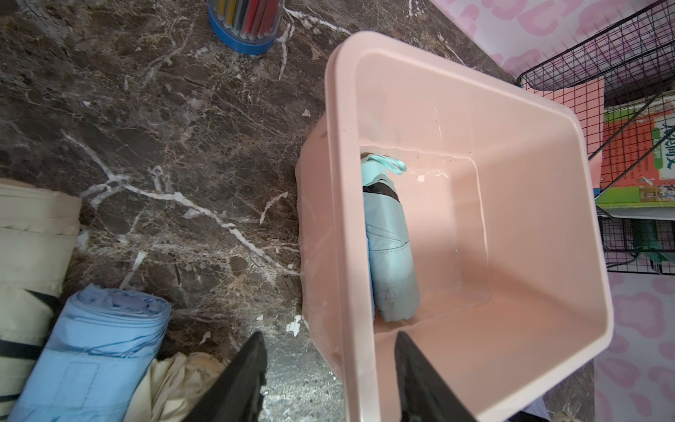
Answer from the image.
Operator: I want the one farther from the camera, the surface at (83, 387) or the surface at (428, 349). Return JSON.
Robot: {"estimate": "surface at (428, 349)"}
Operator: the depth at the surface at (146, 115)? [cm] Return JSON.
Robot: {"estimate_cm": 20.5}
Operator: Who's closer to the camera, the surface at (540, 341) or the surface at (507, 56)? Return JSON.
Robot: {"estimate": "surface at (540, 341)"}
Operator: Guess how far the surface at (423, 301) is from the lens. [cm] Return JSON.
Robot: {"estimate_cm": 29.4}
Operator: What's the depth of the surface at (573, 184) in this frame? [cm] Return JSON.
Robot: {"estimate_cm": 23.4}
Operator: How far do you reckon the surface at (146, 115) is from the surface at (423, 301)? [cm] Return JSON.
Robot: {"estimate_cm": 34.3}
